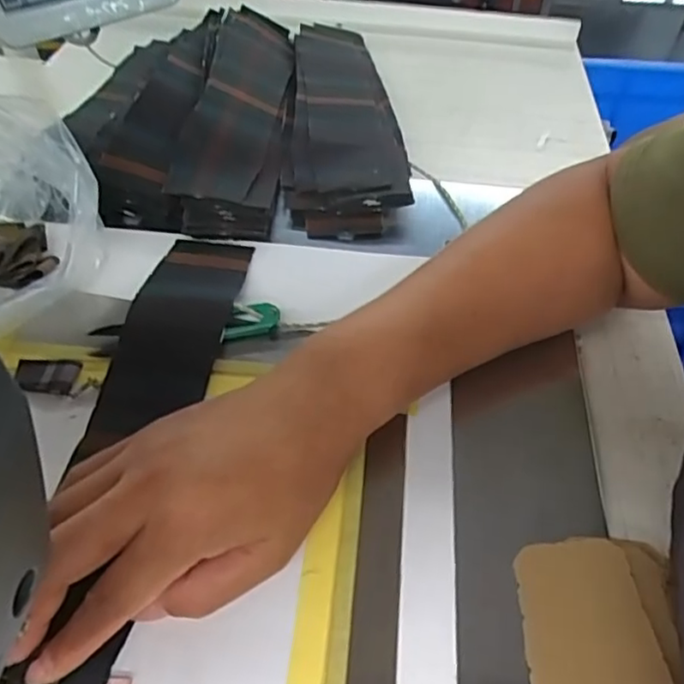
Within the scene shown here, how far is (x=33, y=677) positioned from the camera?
0.256 meters

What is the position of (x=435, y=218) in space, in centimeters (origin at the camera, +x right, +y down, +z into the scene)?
(6.7, -8.9, 43.8)

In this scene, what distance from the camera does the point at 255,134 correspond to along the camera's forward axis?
1.552 feet

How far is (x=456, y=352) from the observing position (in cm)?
31.9

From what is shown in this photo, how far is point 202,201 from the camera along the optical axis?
42.0 cm

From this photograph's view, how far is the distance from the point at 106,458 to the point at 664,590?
10.14 inches

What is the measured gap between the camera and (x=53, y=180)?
407 millimetres

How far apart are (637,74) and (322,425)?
0.621 meters

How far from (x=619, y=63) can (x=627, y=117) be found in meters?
0.069

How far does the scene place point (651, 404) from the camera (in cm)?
35.9

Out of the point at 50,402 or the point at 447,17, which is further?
the point at 447,17

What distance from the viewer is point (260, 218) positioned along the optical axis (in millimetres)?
423

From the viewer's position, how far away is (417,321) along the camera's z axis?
0.306 metres

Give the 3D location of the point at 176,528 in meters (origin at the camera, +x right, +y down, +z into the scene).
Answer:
(-0.063, 0.071, 0.246)

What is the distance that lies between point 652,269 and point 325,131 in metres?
0.266

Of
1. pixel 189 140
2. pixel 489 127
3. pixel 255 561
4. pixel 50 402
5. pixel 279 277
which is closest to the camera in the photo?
pixel 255 561

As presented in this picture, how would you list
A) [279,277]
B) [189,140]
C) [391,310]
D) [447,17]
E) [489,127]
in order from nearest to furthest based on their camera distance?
[391,310] < [279,277] < [189,140] < [489,127] < [447,17]

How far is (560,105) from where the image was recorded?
1.901 feet

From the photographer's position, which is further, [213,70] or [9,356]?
[213,70]

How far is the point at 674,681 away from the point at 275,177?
14.78 inches

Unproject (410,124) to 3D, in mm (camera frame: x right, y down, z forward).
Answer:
(61, -194, 541)

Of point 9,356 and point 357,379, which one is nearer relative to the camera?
point 357,379

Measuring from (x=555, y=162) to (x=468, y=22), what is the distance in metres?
0.252
